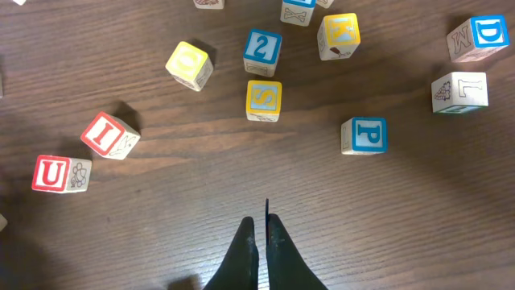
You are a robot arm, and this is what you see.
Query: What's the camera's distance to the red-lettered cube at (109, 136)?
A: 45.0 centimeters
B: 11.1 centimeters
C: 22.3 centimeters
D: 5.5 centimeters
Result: C: 22.3 centimeters
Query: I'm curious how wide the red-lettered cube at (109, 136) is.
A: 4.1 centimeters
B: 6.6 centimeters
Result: A: 4.1 centimeters
